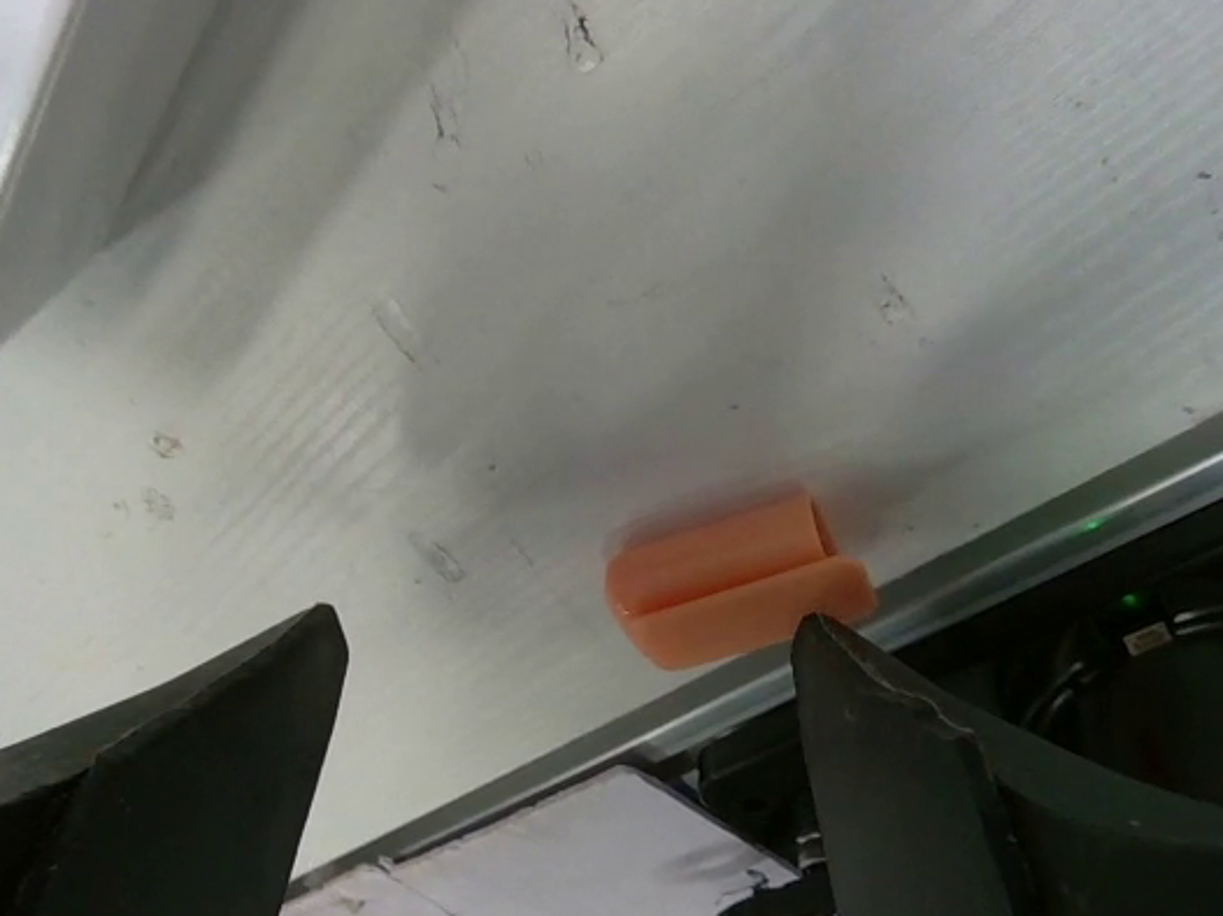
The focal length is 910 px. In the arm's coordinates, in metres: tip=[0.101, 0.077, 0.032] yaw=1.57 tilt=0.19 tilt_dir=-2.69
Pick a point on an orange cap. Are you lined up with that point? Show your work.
Orange cap: at (742, 580)
Going straight down, the gripper lands at: (585, 539)
Gap right in the image ≈ 0.028 m
Gap up in the image ≈ 0.006 m (measured parallel to the ground, though from here the point appears below the landing spot)
Image right, in the arm's axes = (cos(yaw), sin(yaw)) = (cos(1.57), sin(1.57)) = (0.001, 1.000)
Image up, in the arm's axes = (-sin(yaw), cos(yaw)) = (-1.000, 0.001)
Move = gap right × image right + gap up × image up = 0.028 × (0.001, 1.000) + 0.006 × (-1.000, 0.001) = (-0.006, 0.028) m
Target = tip + move = (0.101, 0.077) + (-0.006, 0.028) = (0.095, 0.105) m
Length of the move = √((-0.006)² + 0.028²) = 0.029 m
Lined up (within 0.02 m)? 0.029 ≥ 0.02, so no
